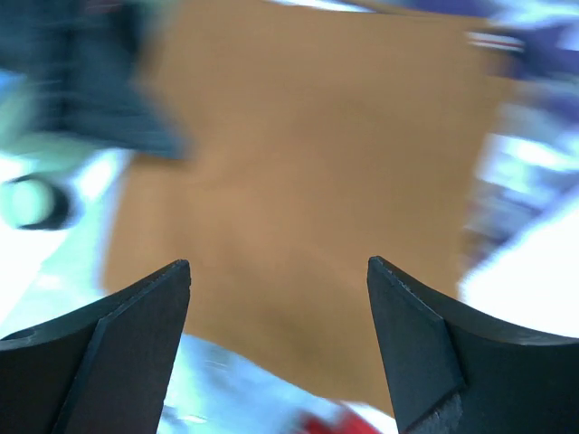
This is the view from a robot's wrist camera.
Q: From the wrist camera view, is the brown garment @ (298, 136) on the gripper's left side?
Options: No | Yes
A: No
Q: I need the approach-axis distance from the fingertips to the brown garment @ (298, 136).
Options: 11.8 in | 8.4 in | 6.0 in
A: 6.0 in
